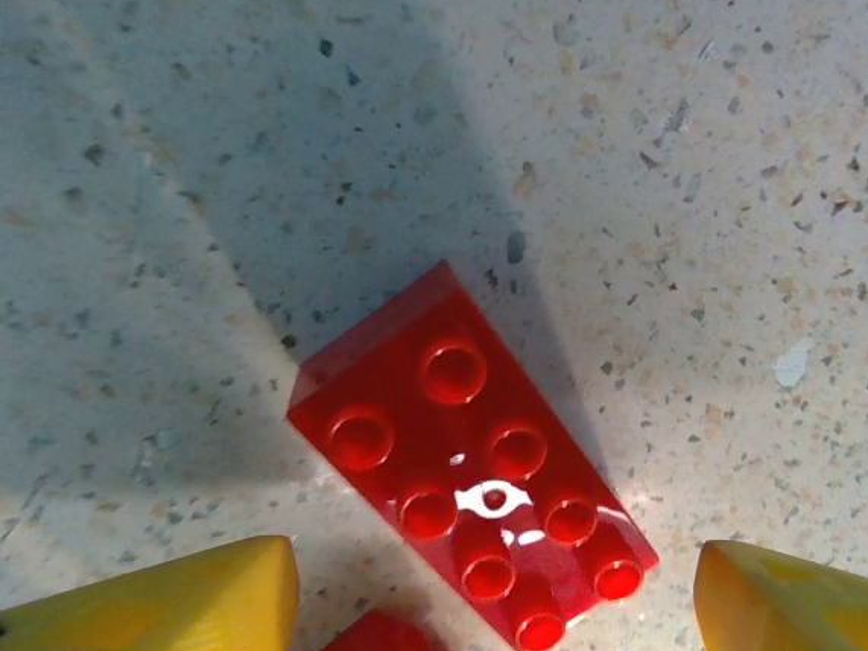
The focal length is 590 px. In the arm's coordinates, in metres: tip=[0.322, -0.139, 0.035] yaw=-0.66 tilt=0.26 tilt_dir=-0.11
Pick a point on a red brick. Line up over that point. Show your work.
Red brick: at (473, 476)
Spot straight below the gripper: (493, 568)
Error right in the image ≈ -0.004 m
Error up in the image ≈ 0.016 m
Image right, in the arm's axes = (cos(yaw), sin(yaw)) = (cos(-0.66), sin(-0.66)) = (0.790, -0.613)
Image up, in the arm's axes = (-sin(yaw), cos(yaw)) = (0.613, 0.790)
Move = error right * image right + error up * image up = -0.004 * (0.790, -0.613) + 0.016 * (0.613, 0.790) = (0.007, 0.015) m
New position = tip + move = (0.322, -0.139) + (0.007, 0.015) = (0.329, -0.124) m
Length of the move = sqrt(0.007^2 + 0.015^2) = 0.017 m
Lined up to begin with (within 0.02 m)? 0.017 < 0.02, so yes
